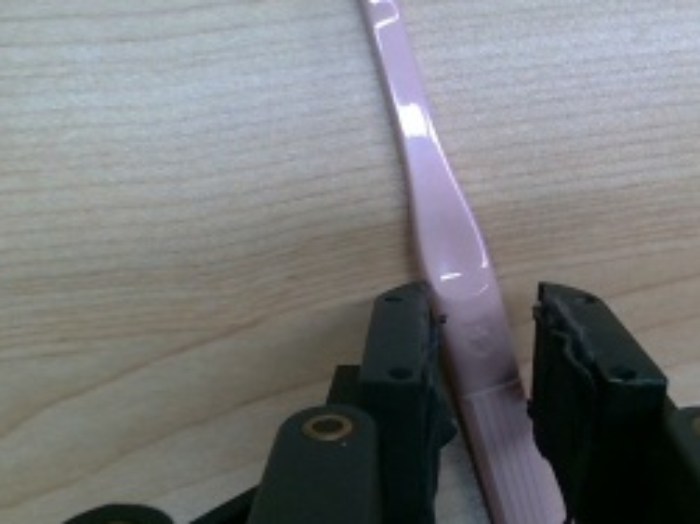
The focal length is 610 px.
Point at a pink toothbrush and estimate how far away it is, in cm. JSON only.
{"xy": [450, 246], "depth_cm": 10.9}
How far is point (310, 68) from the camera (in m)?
0.103
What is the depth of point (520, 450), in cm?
9.8
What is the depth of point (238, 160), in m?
0.104
